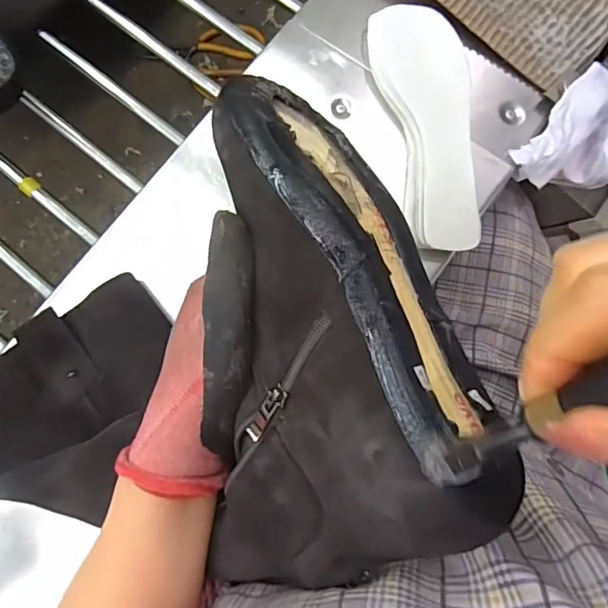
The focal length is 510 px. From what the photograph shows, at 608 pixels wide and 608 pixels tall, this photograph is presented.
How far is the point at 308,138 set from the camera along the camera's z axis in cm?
26.7

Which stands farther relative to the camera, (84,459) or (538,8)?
(538,8)

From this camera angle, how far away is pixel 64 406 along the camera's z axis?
0.394 m

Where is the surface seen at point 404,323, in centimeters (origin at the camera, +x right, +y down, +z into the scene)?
(4.2, 0.6, 23.1)

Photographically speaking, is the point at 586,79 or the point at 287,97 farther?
the point at 586,79

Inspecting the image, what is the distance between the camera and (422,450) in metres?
0.204

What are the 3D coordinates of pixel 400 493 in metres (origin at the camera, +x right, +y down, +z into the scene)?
(0.035, 0.070, 0.213)

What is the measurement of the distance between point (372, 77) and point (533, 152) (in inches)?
5.99

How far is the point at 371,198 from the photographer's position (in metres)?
0.265

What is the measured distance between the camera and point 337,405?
229 mm

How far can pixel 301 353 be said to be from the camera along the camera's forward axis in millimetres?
242

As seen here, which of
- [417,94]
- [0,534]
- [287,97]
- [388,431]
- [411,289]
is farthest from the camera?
[0,534]

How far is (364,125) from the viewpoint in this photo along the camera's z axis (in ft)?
1.482

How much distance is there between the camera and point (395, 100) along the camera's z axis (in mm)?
442

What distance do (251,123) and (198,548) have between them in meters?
0.237

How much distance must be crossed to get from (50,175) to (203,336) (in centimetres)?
54.9

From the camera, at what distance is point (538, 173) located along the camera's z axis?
44.6 cm

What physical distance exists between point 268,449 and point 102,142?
1.708ft

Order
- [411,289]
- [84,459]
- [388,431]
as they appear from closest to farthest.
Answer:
[388,431] → [411,289] → [84,459]

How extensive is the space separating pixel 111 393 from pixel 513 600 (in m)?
0.289

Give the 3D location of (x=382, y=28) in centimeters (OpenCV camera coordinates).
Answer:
(7.0, -24.9, 43.7)

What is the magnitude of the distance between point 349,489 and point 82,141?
416 mm

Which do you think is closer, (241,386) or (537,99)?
(241,386)
